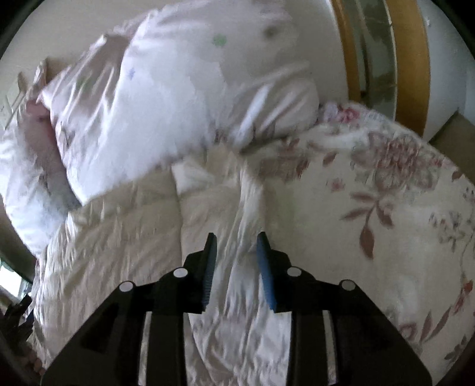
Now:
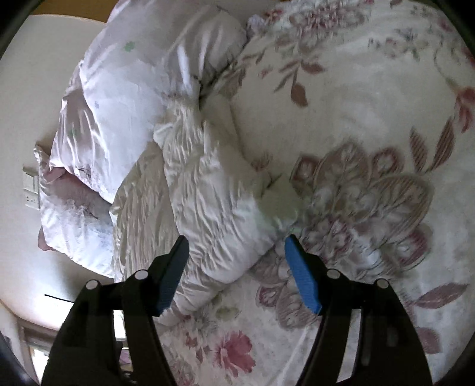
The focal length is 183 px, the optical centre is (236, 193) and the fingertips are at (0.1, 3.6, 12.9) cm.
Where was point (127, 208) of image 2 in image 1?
[98, 236]
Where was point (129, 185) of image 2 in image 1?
[111, 205]
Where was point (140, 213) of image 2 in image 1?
[121, 268]
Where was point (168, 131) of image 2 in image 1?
[203, 184]
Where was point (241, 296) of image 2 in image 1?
out of view
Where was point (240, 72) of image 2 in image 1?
[300, 158]
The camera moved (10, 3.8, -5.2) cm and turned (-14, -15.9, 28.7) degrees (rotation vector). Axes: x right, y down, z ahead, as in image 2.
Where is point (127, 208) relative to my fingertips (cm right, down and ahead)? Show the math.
Same point in image 1: (98, 236)
Lens distortion: large, but it mostly cancels out here
Corrected for the turn = (98, 236) rotated by (14, 15.9, -28.7) degrees = (188, 228)
Parallax in x = 188 - 127 = 61 px
Pixels from centre = 188 - 236 = -48 px
Depth = (focal length * move right - pixels from centre * move ahead) / parallax = (183 * 10 - (-48) * (-5.2)) / 61 = (1830 - 249.6) / 61 = 1580.4 / 61 = 25.9 cm
Right of the camera ~ -17.8 cm
Down from the camera ~ 2.5 cm
Offset = (right, down, depth) - fingertips = (-17.8, 2.5, 25.9) - (0.1, 3.6, 12.9) = (-17.9, -1.1, 13.0) cm
Between the fingers? no
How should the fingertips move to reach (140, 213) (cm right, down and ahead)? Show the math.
Same point in image 1: (121, 268)
Lens distortion: large, but it mostly cancels out here
Corrected for the turn = (121, 268) rotated by (14, 15.9, -28.7) degrees = (217, 243)
Parallax in x = 217 - 140 = 77 px
Pixels from centre = 217 - 236 = -19 px
Depth = (focal length * move right - pixels from centre * move ahead) / parallax = (183 * 10 - (-19) * (-5.2)) / 77 = (1830 - 98.8) / 77 = 1731.2 / 77 = 22.5 cm
Right of the camera ~ -13.1 cm
Down from the camera ~ 2.7 cm
Offset = (right, down, depth) - fingertips = (-13.1, 2.7, 22.5) - (0.1, 3.6, 12.9) = (-13.2, -0.9, 9.6) cm
Between the fingers? no
